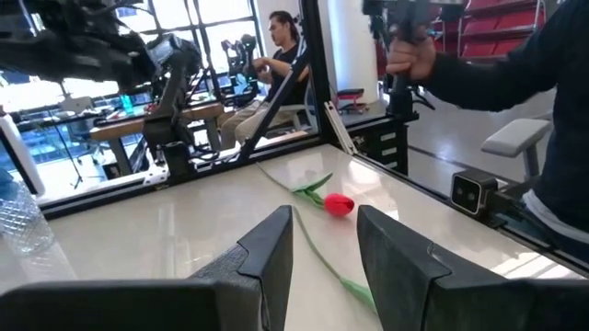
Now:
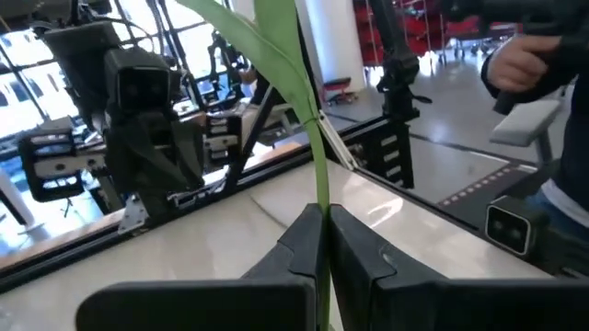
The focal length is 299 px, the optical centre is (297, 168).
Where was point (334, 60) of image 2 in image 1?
[350, 71]
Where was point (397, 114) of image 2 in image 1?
[398, 115]
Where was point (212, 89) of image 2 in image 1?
[229, 84]
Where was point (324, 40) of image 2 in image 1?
[342, 51]
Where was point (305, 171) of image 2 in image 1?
[311, 153]
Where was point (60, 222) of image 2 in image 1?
hidden
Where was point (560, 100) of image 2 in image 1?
[549, 120]
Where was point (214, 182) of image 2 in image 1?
[228, 155]
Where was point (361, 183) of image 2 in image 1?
[360, 166]
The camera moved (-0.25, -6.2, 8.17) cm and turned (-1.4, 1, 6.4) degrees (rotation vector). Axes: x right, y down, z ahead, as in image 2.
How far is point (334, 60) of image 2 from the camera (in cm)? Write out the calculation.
In image 1: (350, 71)
Lens distortion: small
Without the rotation = (350, 71) rotated by (1.4, -1, -6.4) degrees = (333, 58)
Disparity in y = 58 − 60 = -2 px, too small to triangulate
Estimated depth ≈ 411.9 cm
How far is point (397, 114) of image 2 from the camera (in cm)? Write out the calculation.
In image 1: (398, 115)
Lens distortion: small
Without the rotation = (398, 115) rotated by (1.4, -1, -6.4) degrees = (386, 97)
Disparity in y = 97 − 114 = -17 px
Pixels from centre = 97 − 168 = -71 px
Depth = (focal length × move down − pixels from centre × move ahead) ÷ disparity = (299 × (-6.2) − (-71) × 8.17) ÷ (-17) = (-1853.8 − (-580.07)) ÷ (-17) = -1273.73 ÷ (-17) = 74.9 cm
